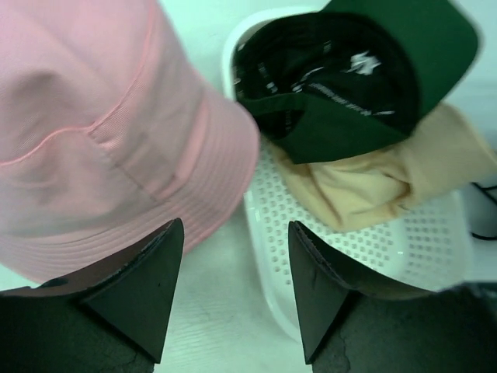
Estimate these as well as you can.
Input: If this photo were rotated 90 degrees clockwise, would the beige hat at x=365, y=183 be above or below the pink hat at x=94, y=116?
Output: below
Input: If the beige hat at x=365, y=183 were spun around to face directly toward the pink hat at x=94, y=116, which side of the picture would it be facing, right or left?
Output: left
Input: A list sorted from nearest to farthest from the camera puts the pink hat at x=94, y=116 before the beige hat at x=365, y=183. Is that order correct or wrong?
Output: correct
